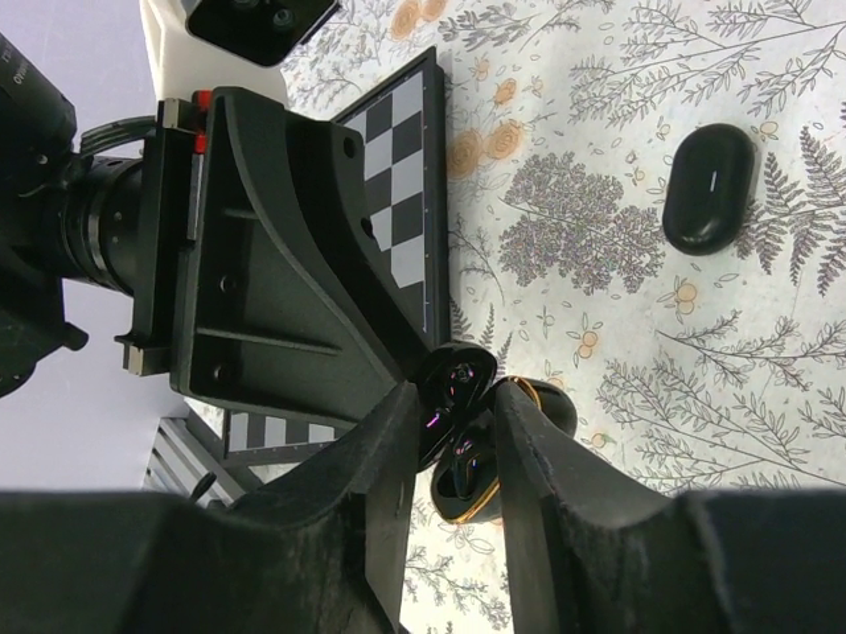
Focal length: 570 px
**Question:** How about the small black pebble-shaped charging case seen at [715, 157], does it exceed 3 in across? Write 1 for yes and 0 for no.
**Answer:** 0

